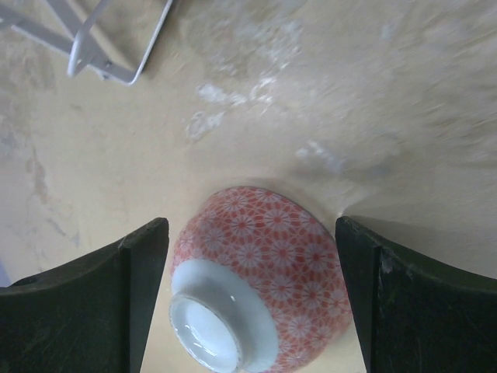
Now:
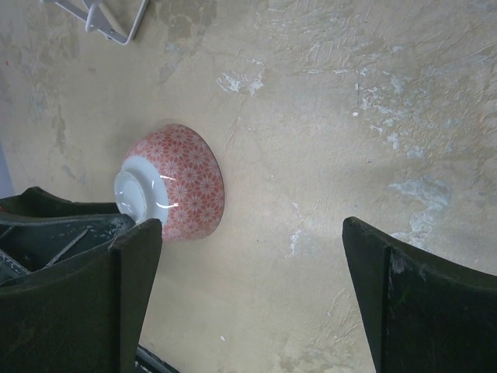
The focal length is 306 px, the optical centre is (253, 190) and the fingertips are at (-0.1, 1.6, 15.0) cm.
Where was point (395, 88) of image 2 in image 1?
out of view
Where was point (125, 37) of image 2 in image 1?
[130, 72]
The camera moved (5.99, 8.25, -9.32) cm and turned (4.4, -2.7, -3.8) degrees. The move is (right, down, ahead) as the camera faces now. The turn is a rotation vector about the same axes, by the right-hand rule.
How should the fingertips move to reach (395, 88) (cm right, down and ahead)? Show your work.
Match in image 1: out of view, so can't triangulate
Depth by eye ~ 17.2 cm
Right of the camera = (x - centre x) * depth / focal length = (395 - 253) * 17.2 / 306 = 8.0 cm
Down from the camera = (y - centre y) * depth / focal length = (88 - 190) * 17.2 / 306 = -5.7 cm
Offset = (right, down, depth) - fingertips = (8.0, -5.7, 17.2) - (-0.1, 1.6, 15.0) = (8.1, -7.3, 2.2) cm
Between the fingers? no
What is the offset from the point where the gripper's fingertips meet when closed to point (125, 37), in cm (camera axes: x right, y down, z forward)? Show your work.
Match in image 1: (130, 72)
Lens distortion: small
With the camera's turn undone = (130, 72) rotated by (-4.4, 2.7, 3.8) degrees = (156, 93)
Parallax in y = 93 - 37 = 56 px
Pixels from centre = 93 - 190 = -97 px
Depth = (focal length * move down - pixels from centre * move ahead) / parallax = (306 * 8.25 - (-97) * (-9.32)) / 56 = (2524.5 - 904.04) / 56 = 1620.46 / 56 = 28.9 cm
Right of the camera ~ -12.3 cm
Down from the camera ~ -14.6 cm
Offset = (right, down, depth) - fingertips = (-12.3, -14.6, 28.9) - (-0.1, 1.6, 15.0) = (-12.2, -16.2, 13.9) cm
Between the fingers? no
